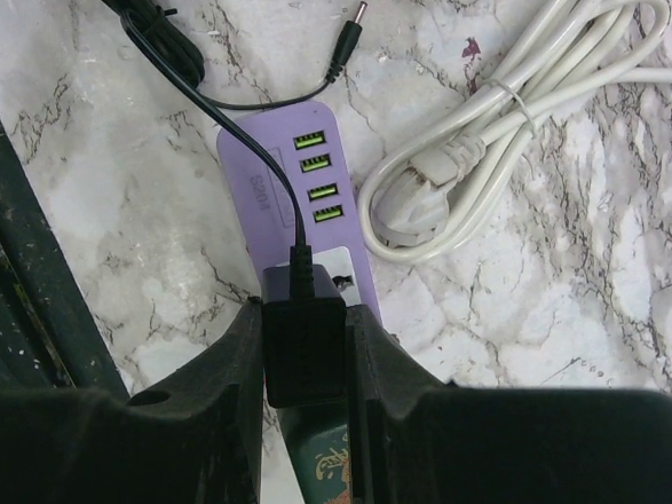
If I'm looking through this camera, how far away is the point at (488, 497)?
I'd say 2.9 cm.
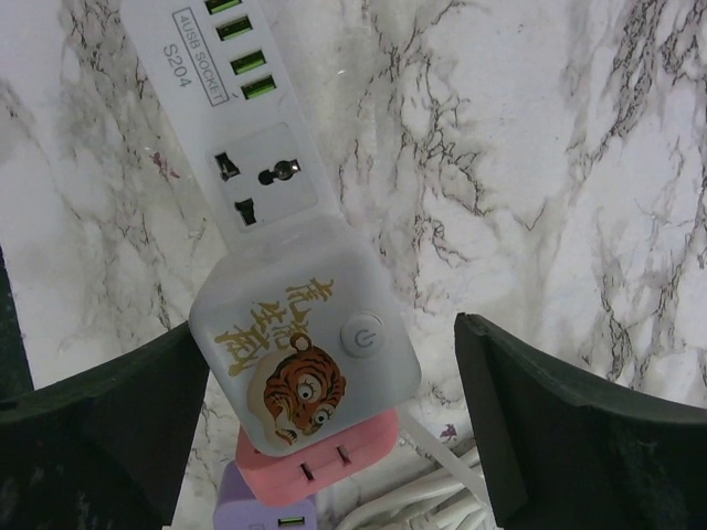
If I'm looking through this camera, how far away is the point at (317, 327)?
I'd say 12.0 cm.
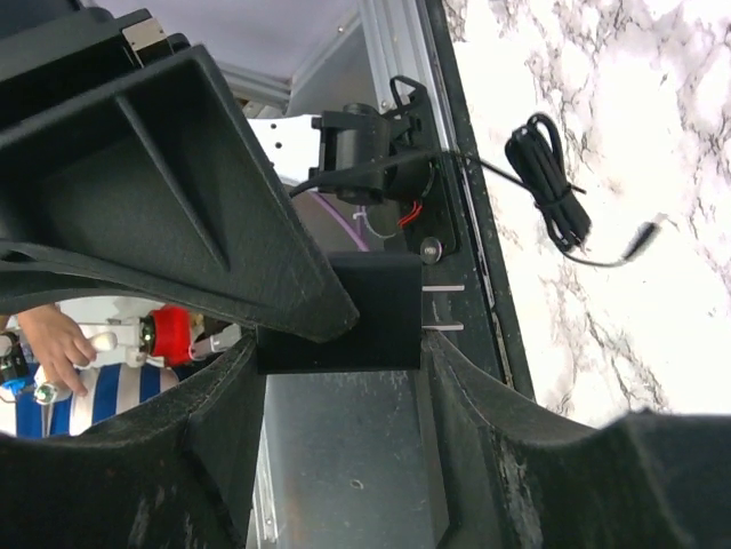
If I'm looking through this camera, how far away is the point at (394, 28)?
I'd say 56.0 cm.
